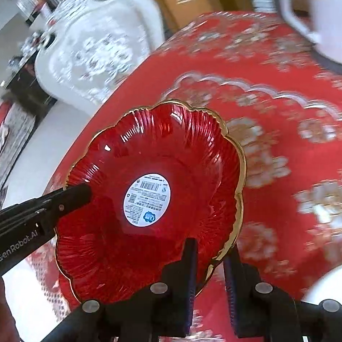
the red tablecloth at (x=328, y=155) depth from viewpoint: 23 centimeters
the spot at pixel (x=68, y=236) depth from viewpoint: 16 centimeters
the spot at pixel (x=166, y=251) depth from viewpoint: 15 centimeters
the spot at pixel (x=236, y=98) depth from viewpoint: 33 centimeters
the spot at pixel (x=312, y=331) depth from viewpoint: 5 centimeters
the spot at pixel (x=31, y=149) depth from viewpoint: 264 centimeters
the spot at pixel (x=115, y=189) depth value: 20 centimeters
